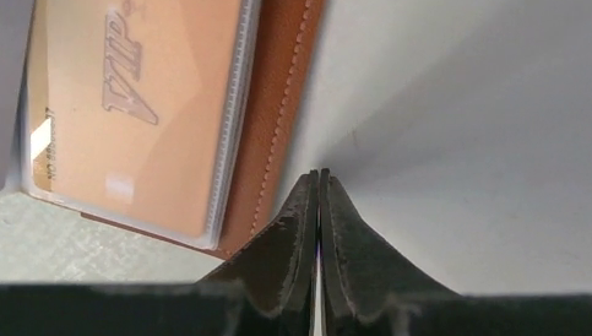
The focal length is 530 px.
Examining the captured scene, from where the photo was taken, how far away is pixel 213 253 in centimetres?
17.1

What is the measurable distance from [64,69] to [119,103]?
0.053ft

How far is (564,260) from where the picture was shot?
0.502 feet

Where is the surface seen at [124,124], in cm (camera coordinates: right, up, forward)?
(-4.6, 1.2, 14.4)

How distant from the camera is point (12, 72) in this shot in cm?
14.1

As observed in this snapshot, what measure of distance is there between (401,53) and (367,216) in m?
0.052

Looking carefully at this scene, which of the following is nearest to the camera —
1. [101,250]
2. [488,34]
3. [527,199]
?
[488,34]

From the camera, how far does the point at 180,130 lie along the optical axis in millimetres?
141

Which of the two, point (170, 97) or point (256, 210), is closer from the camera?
point (170, 97)

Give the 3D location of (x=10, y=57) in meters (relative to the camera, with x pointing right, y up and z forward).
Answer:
(-0.074, 0.029, 0.138)

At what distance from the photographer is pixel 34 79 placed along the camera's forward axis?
14.1cm

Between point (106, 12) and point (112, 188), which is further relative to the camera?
point (112, 188)

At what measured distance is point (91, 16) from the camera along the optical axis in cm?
12.9

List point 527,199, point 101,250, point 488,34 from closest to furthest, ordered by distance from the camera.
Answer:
point 488,34 < point 527,199 < point 101,250

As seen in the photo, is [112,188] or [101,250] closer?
[112,188]

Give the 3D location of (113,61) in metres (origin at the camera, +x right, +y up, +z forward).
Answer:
(-0.046, 0.027, 0.134)

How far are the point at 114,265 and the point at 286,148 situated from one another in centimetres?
8.2

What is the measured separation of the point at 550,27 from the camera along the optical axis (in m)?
0.118

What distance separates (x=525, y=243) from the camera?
0.152 metres

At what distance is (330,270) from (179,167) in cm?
7.5

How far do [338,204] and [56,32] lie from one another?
8.2cm

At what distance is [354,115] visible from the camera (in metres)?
0.140

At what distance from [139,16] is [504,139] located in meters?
0.097
